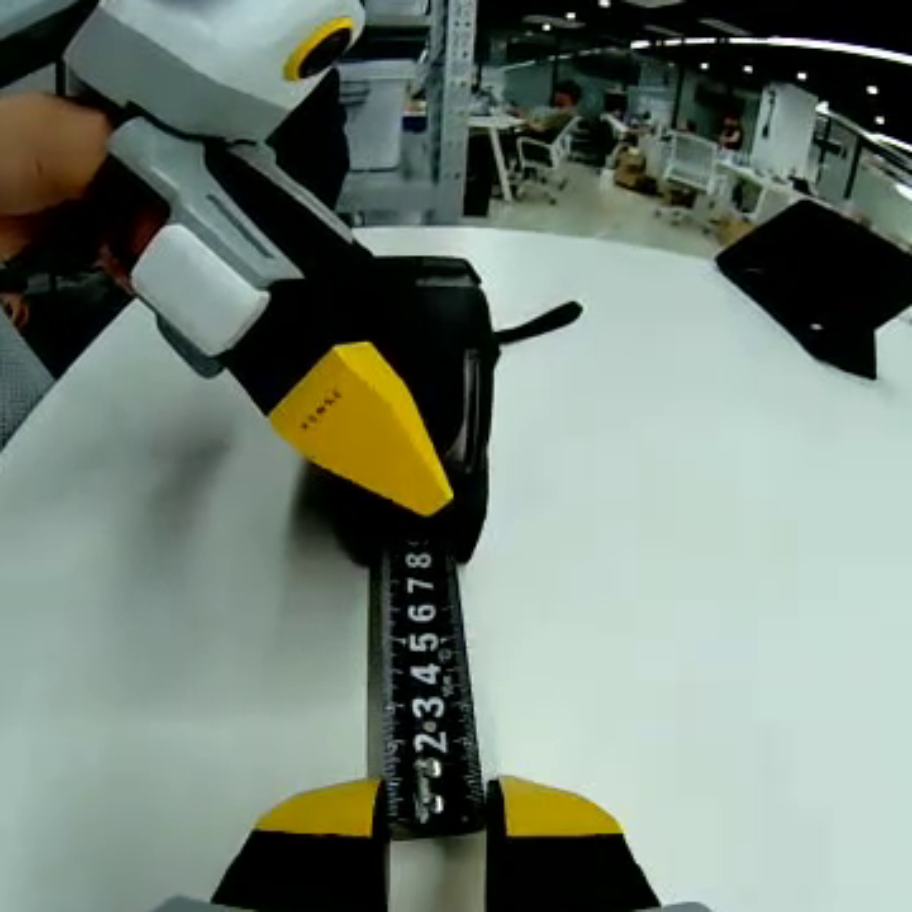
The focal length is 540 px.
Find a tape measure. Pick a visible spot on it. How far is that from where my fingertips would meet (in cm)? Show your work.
Where the fingertips would meet: pixel (457, 759), depth ≈ 12.5 cm
Tape measure: pixel (419, 642), depth ≈ 13.8 cm
Ahead = object depth − fingertip depth = 13.8 − 12.5 = 1.3 cm
Right of the fingertips ≈ -1.0 cm
Down from the fingertips ≈ -2.8 cm
Distance = √(ahead² + right² + down²) = √(1.3² + (-1.0)² + (-2.8)²) = 3.2 cm
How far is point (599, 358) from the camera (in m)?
0.303
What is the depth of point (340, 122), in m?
0.777
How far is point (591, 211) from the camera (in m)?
3.449
